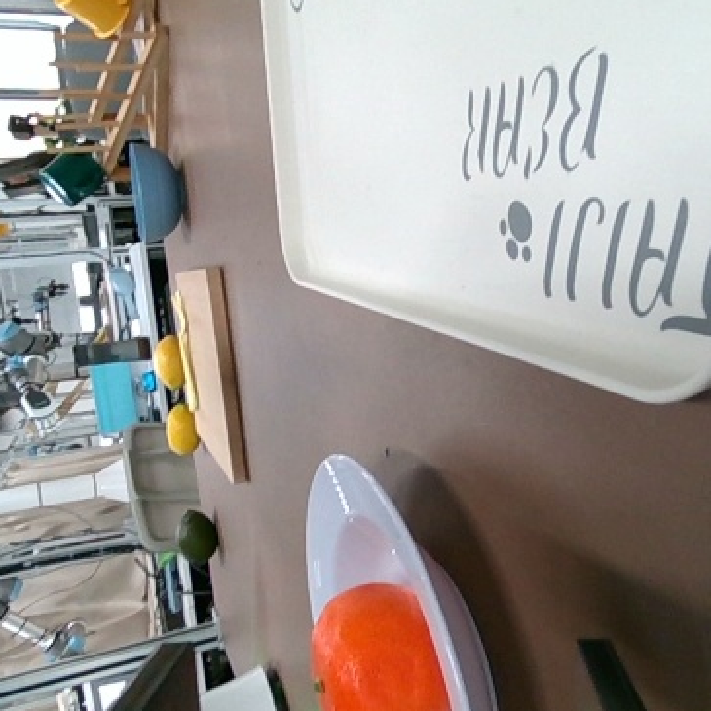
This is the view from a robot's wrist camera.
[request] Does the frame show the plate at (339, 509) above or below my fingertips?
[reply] Above.
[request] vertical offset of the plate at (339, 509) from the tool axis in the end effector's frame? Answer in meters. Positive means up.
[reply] -0.030
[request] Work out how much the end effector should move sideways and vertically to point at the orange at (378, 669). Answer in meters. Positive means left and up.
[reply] 0.012, -0.078
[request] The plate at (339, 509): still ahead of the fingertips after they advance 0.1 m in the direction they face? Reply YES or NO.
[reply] YES.
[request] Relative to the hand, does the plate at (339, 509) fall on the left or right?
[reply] left
